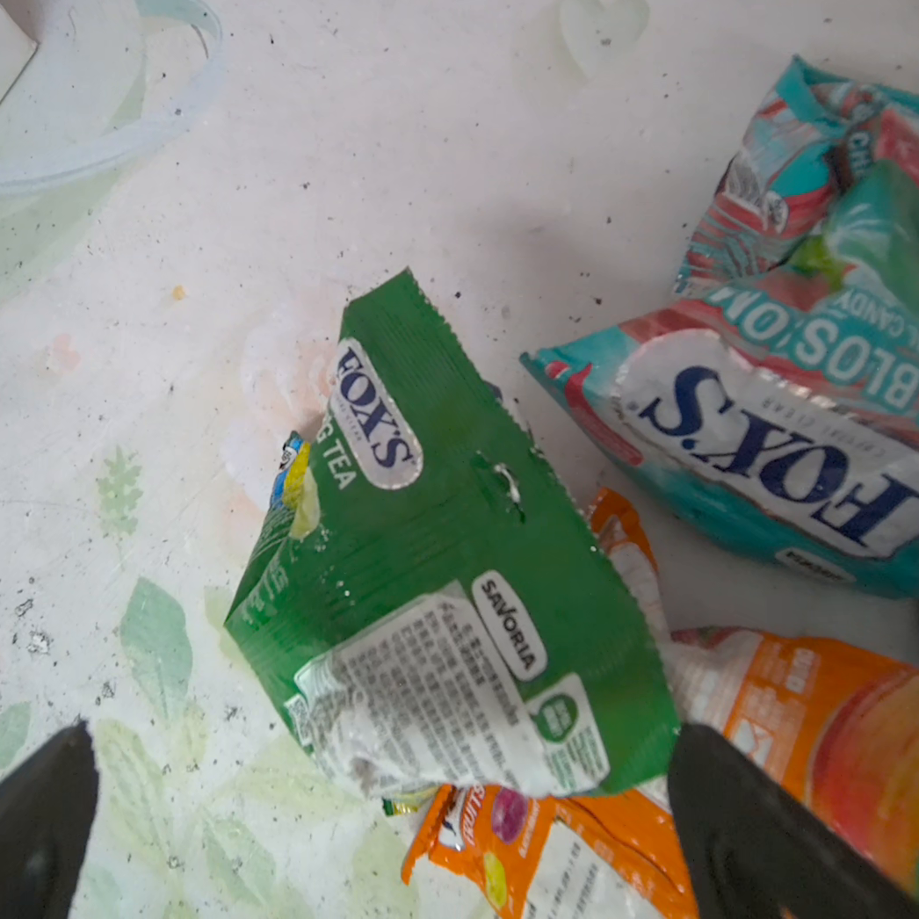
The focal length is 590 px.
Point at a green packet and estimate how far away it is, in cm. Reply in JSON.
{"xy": [433, 560], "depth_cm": 12.9}
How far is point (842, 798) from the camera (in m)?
0.122
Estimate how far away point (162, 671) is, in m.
0.237
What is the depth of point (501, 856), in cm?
17.1
